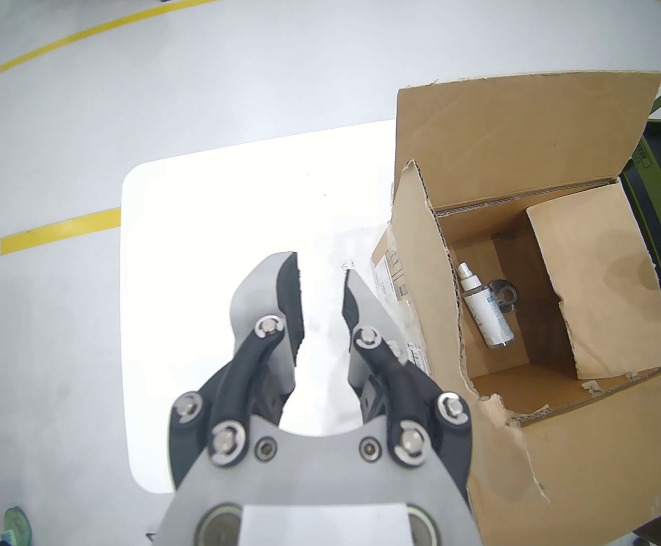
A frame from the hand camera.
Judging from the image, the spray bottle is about 0.14 m long.
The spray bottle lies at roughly 0.37 m from the camera.
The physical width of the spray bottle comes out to 0.04 m.
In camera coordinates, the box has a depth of 0.22 m.
